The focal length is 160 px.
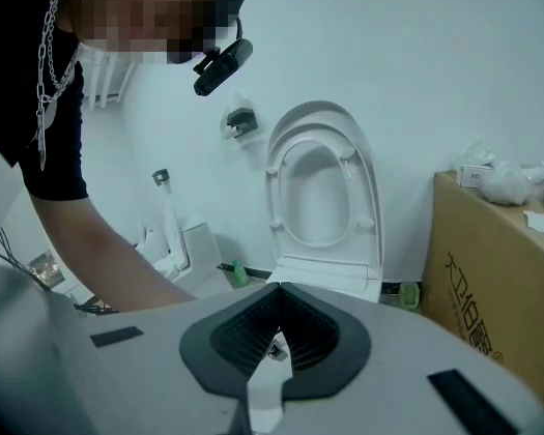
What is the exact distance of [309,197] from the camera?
1.673 ft

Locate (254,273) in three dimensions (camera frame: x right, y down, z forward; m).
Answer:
(-0.138, 0.435, 1.186)

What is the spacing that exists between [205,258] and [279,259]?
549mm

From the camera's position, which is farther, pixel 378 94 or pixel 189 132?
pixel 189 132

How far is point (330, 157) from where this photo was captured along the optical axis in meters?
0.43

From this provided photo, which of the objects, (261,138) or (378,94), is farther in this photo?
(261,138)

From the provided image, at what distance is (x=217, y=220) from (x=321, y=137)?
3.229 feet

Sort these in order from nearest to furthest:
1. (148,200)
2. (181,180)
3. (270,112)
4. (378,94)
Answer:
(378,94)
(270,112)
(181,180)
(148,200)

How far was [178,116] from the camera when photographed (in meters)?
0.95

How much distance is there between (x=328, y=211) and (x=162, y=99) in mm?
1555

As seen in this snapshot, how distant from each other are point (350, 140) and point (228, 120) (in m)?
0.58

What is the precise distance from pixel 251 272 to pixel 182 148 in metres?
1.09

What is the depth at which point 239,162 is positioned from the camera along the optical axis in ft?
2.75

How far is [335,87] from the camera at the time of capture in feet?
1.49

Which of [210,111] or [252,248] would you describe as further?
[252,248]

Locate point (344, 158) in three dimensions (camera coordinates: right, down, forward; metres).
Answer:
(0.178, -0.144, 0.347)

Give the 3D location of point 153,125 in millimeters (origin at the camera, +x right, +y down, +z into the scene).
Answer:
(-1142, -840, 1170)

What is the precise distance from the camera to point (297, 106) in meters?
0.43

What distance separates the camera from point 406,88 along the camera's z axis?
0.33 meters

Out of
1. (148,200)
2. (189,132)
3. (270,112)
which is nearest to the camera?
(270,112)

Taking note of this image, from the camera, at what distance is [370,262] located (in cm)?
39.6

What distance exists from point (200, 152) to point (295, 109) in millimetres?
782

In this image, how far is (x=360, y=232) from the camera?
387mm
